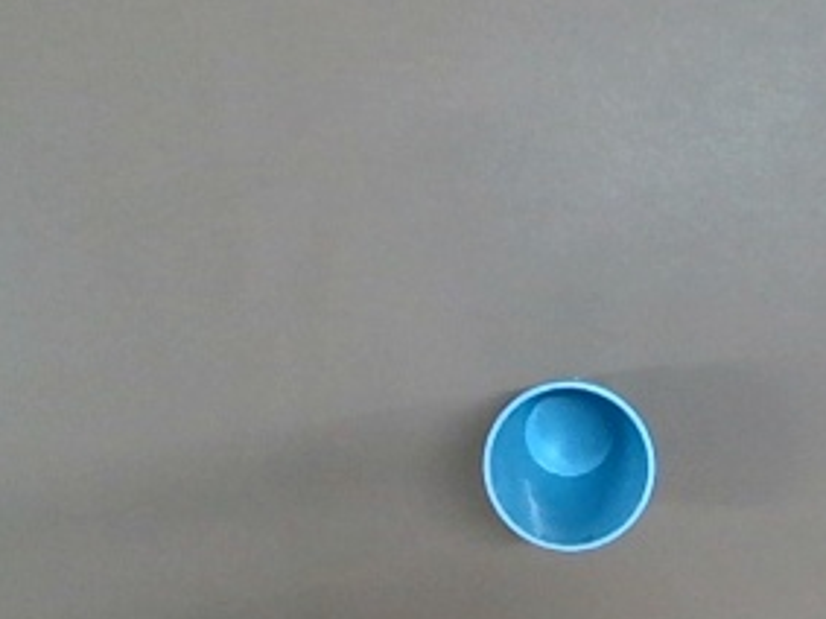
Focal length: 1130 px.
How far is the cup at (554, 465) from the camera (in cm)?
59.8
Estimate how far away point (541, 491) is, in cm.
61.2
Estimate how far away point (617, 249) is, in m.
0.602
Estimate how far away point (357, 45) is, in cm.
58.9
